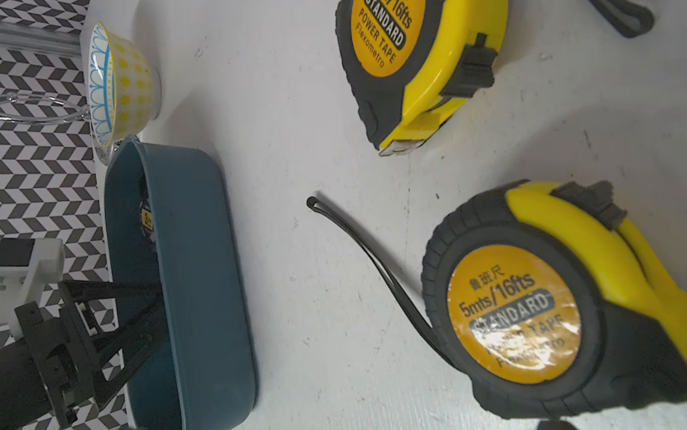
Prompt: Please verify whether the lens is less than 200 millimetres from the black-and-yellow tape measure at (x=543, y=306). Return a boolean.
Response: true

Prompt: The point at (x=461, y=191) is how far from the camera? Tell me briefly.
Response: Estimated at 171 millimetres.

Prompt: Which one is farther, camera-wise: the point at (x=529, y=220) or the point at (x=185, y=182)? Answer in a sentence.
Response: The point at (x=185, y=182), it's more distant.

